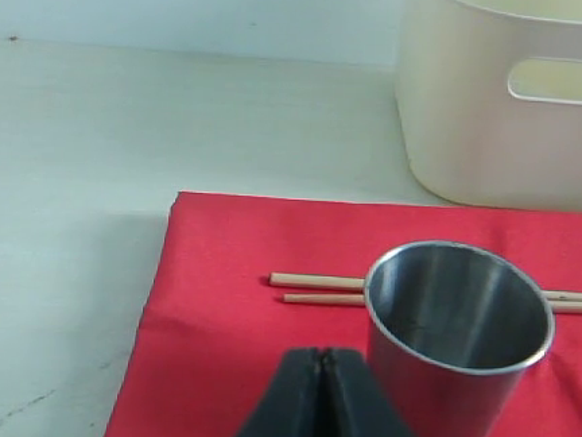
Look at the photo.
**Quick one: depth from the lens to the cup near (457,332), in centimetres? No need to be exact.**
31 centimetres.

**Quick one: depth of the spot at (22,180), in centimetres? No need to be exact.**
47 centimetres.

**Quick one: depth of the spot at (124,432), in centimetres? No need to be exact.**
29 centimetres.

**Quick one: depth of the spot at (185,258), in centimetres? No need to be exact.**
38 centimetres.

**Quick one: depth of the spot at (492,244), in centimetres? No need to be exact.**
40 centimetres.

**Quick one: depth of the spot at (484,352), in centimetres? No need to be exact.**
30 centimetres.

